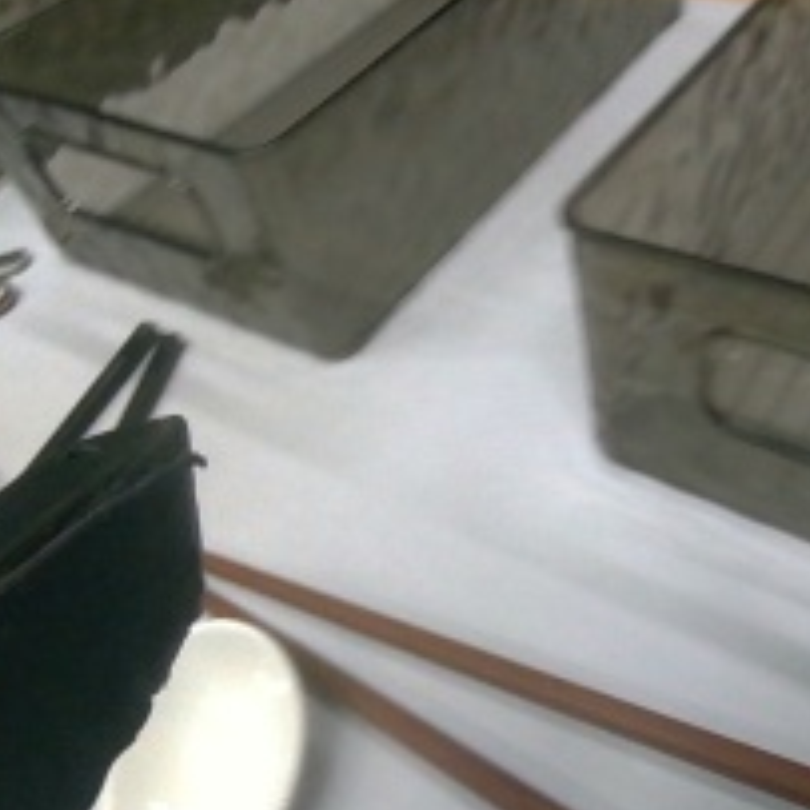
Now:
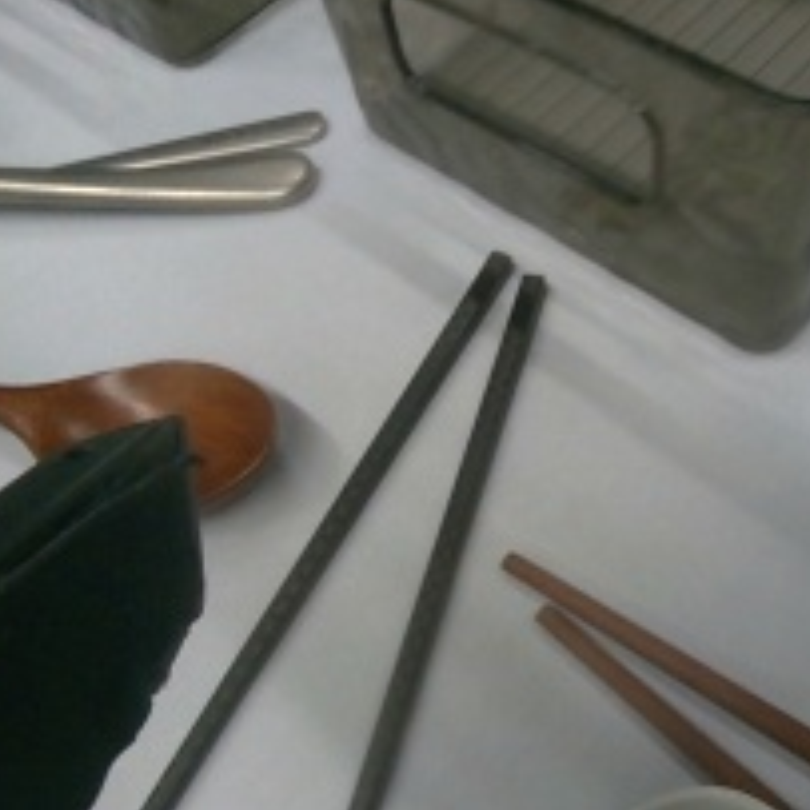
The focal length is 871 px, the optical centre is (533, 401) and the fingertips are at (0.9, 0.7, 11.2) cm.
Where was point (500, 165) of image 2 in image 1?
[142, 258]
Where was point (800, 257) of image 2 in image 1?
[326, 274]
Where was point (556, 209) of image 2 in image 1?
[195, 286]
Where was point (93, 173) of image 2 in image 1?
out of view
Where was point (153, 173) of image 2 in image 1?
out of view
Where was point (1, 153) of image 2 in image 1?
out of view
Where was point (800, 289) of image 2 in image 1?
[349, 303]
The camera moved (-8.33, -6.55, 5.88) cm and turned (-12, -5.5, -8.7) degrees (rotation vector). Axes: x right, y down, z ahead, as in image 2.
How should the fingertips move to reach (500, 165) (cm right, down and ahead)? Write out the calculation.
Match in image 1: (142, 258)
Lens distortion: small
Corrected for the turn = (142, 258) rotated by (12, 5.5, 8.7) degrees = (257, 16)
Disparity in x = 257 - 500 = -243 px
Pixels from centre = 257 - 533 = -276 px
Depth = (focal length * move right - pixels from centre * move ahead) / disparity = (871 * (-8.33) - (-276) * 5.88) / (-243) = (-7255.43 - (-1622.88)) / (-243) = -5632.55 / (-243) = 23.2 cm
Right of the camera = (x - centre x) * depth / focal length = (500 - 533) * 23.2 / 871 = -0.9 cm
Down from the camera = (y - centre y) * depth / focal length = (165 - 401) * 23.2 / 871 = -6.3 cm
Offset = (right, down, depth) - fingertips = (-0.9, -6.3, 23.2) - (0.9, 0.7, 11.2) = (-1.8, -7.0, 12.0) cm
Between the fingers? no
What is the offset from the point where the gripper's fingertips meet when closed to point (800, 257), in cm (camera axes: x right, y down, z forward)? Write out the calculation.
Match in image 1: (326, 274)
Lens distortion: small
Corrected for the turn = (326, 274) rotated by (12, 5.5, 8.7) degrees = (440, 58)
Disparity in x = 440 - 800 = -360 px
Pixels from centre = 440 - 533 = -93 px
Depth = (focal length * move right - pixels from centre * move ahead) / disparity = (871 * (-8.33) - (-93) * 5.88) / (-360) = (-7255.43 - (-546.84)) / (-360) = -6708.59 / (-360) = 18.6 cm
Right of the camera = (x - centre x) * depth / focal length = (800 - 533) * 18.6 / 871 = 5.7 cm
Down from the camera = (y - centre y) * depth / focal length = (257 - 401) * 18.6 / 871 = -3.1 cm
Offset = (right, down, depth) - fingertips = (5.7, -3.1, 18.6) - (0.9, 0.7, 11.2) = (4.8, -3.8, 7.4) cm
Between the fingers? no
